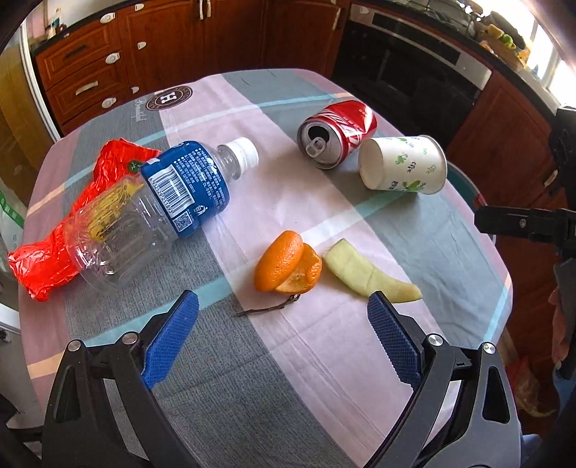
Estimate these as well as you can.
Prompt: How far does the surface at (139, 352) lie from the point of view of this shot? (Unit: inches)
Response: I'd say 2.4 inches.

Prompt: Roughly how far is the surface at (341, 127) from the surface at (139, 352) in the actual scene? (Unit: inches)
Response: Just about 8.6 inches.

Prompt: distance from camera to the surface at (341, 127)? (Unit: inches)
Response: About 7.3 inches from the camera.

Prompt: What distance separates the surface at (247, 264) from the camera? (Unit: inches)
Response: Somewhere near 6.4 inches.

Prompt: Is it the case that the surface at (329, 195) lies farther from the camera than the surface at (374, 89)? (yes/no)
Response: no

